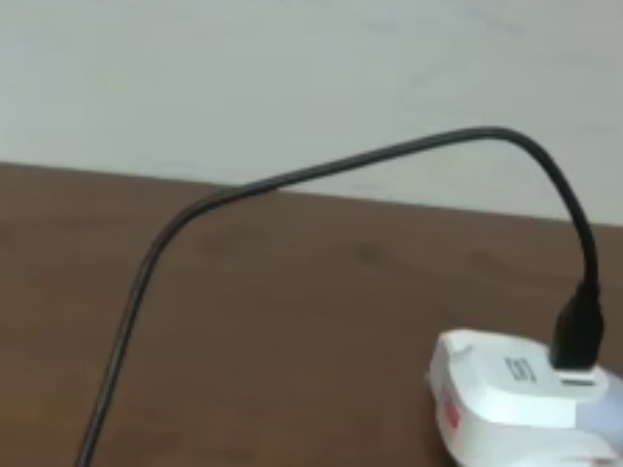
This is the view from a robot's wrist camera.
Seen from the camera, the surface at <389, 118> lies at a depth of 0.61 m.
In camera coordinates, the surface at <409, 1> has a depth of 0.58 m.
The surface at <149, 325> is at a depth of 0.45 m.
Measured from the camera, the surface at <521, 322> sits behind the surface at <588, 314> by 0.16 m.
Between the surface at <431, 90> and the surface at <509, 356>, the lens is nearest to the surface at <509, 356>.
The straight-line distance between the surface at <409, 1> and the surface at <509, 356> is 0.29 m.
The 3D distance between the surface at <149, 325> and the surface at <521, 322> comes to 0.20 m.
